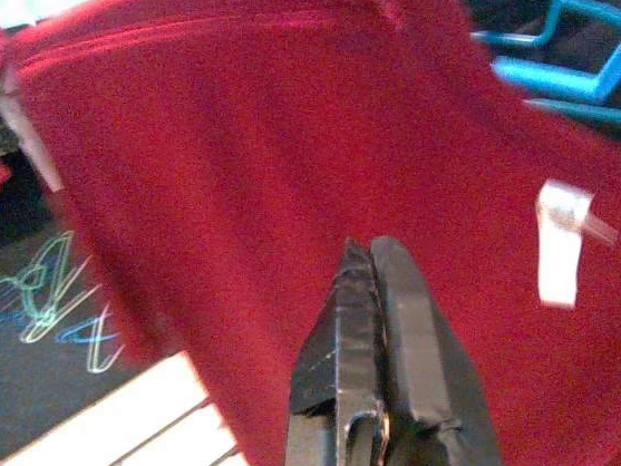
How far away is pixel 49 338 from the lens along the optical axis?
3.438ft

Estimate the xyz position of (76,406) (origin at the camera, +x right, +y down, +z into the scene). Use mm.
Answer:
(-469, 348, 946)

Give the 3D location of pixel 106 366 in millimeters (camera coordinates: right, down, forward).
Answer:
(-432, 283, 995)

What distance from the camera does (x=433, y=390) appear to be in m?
0.061

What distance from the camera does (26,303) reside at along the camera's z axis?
111.9 centimetres

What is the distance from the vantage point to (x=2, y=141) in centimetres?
103.9

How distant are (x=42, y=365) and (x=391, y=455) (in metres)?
1.136

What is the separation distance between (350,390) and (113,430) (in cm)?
100.2

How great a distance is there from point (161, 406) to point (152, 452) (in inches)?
3.31

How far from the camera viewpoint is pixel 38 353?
3.365 feet

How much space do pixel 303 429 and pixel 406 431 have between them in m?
0.014

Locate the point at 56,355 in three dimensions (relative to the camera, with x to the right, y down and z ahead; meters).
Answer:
(-0.551, 0.265, 1.021)

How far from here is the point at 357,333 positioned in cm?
7.1

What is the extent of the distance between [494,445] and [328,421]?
0.021 meters

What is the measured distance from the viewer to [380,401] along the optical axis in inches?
2.54

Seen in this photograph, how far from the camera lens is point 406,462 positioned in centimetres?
6.2

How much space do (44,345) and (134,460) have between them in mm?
353

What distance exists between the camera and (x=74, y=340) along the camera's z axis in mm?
1042
